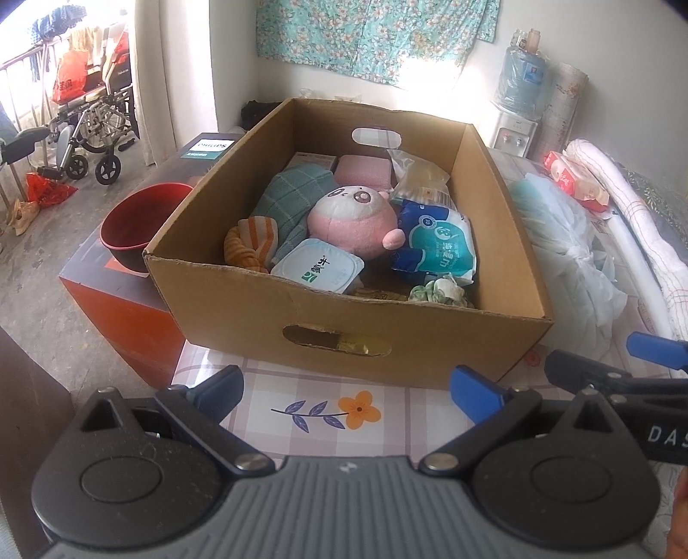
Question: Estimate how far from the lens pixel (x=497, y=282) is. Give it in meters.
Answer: roughly 0.258m

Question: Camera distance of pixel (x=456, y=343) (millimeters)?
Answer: roughly 202mm

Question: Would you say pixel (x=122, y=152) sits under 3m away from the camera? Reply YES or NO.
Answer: YES

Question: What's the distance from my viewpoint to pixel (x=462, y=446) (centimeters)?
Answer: roughly 6.5cm

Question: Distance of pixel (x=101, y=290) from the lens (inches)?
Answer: roughly 14.3in

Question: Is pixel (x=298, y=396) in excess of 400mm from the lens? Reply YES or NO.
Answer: NO

